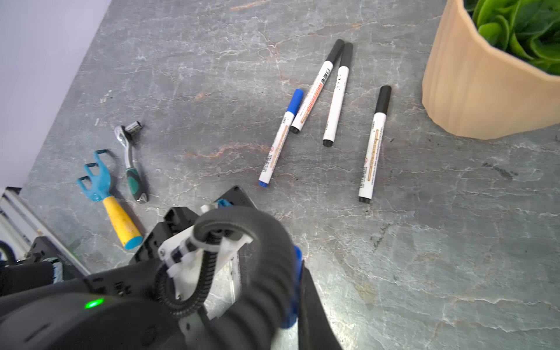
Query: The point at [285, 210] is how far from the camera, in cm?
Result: roughly 26.0 centimetres
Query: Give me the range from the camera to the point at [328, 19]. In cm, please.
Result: roughly 29.7 centimetres
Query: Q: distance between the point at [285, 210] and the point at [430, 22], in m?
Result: roughly 0.293 metres
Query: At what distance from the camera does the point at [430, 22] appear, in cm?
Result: roughly 25.0 centimetres
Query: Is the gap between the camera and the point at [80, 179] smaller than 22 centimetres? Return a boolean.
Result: false
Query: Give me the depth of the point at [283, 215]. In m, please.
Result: roughly 0.259 metres
